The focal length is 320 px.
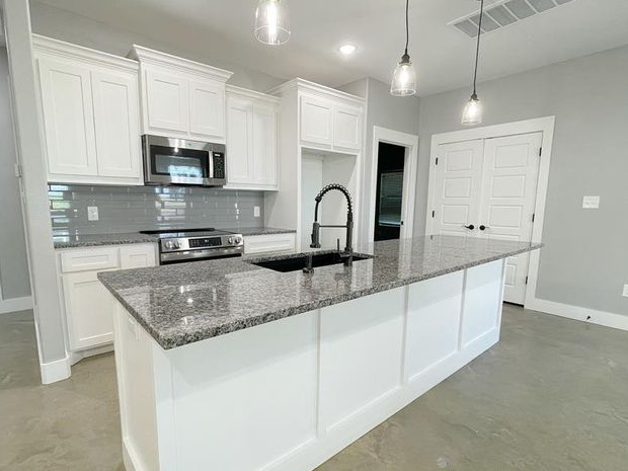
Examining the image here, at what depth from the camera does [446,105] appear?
4633mm

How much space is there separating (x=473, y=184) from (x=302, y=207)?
228 centimetres

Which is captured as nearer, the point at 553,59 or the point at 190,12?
the point at 190,12

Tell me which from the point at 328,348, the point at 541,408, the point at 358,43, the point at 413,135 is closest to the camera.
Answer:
the point at 328,348

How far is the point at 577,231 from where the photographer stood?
3657 millimetres

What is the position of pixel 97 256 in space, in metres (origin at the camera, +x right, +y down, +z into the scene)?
(-1.64, 0.17, 2.36)

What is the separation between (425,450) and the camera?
1.67 metres

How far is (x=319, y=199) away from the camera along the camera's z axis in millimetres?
1661

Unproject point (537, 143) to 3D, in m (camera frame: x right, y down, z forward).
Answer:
(2.55, -1.05, 3.91)

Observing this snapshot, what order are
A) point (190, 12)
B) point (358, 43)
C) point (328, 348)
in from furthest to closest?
point (358, 43) → point (190, 12) → point (328, 348)

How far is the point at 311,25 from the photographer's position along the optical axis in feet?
9.51

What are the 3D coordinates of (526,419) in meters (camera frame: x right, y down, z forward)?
(1.26, 1.10, 1.95)

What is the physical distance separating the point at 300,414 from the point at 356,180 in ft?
10.5

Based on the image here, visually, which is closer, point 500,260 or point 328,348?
point 328,348

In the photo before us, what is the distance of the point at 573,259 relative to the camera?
12.1 ft

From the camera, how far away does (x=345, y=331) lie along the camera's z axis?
153 cm

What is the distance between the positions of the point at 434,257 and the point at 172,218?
8.64 ft

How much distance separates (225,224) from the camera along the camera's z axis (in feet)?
12.3

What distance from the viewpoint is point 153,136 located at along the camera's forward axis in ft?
9.15

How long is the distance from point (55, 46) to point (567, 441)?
4175 millimetres

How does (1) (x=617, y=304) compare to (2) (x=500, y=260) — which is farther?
(1) (x=617, y=304)

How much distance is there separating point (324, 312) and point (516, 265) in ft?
11.9

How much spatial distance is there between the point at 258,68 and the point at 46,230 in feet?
9.29
